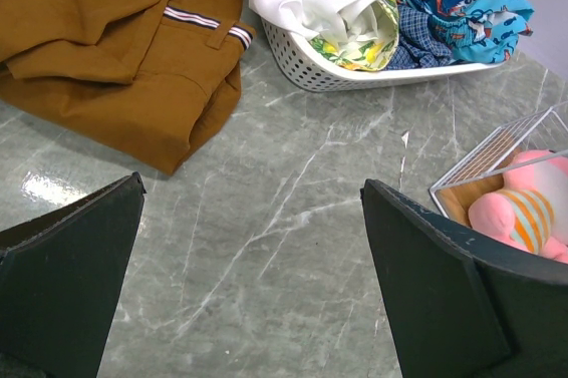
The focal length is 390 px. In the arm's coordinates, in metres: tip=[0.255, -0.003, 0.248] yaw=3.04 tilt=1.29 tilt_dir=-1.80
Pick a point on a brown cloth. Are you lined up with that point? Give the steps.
Brown cloth: at (95, 6)
Spot straight below the gripper: (155, 249)
Gap right in the image ≈ -0.085 m
Gap up in the image ≈ 0.201 m
Image right, in the arm's axes = (cos(yaw), sin(yaw)) = (cos(3.04), sin(3.04)) = (-0.995, 0.101)
Image up, in the arm's axes = (-sin(yaw), cos(yaw)) = (-0.101, -0.995)
Move = gap right × image right + gap up × image up = -0.085 × (-0.995, 0.101) + 0.201 × (-0.101, -0.995) = (0.064, -0.209) m
Target = tip + move = (0.255, -0.003) + (0.064, -0.209) = (0.319, -0.212) m
Length of the move = √(0.064² + (-0.209)²) = 0.219 m
Lined up (within 0.02 m)? 0.219 ≥ 0.02, so no
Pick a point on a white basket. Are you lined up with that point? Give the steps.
White basket: at (305, 67)
Spot straight below the gripper: (155, 249)
Gap right in the image ≈ 0.126 m
Gap up in the image ≈ 0.189 m
Image right, in the arm's axes = (cos(yaw), sin(yaw)) = (cos(3.04), sin(3.04)) = (-0.995, 0.101)
Image up, in the arm's axes = (-sin(yaw), cos(yaw)) = (-0.101, -0.995)
Move = gap right × image right + gap up × image up = 0.126 × (-0.995, 0.101) + 0.189 × (-0.101, -0.995) = (-0.144, -0.175) m
Target = tip + move = (0.255, -0.003) + (-0.144, -0.175) = (0.111, -0.178) m
Length of the move = √((-0.144)² + (-0.175)²) = 0.227 m
Lined up (within 0.02 m)? 0.227 ≥ 0.02, so no
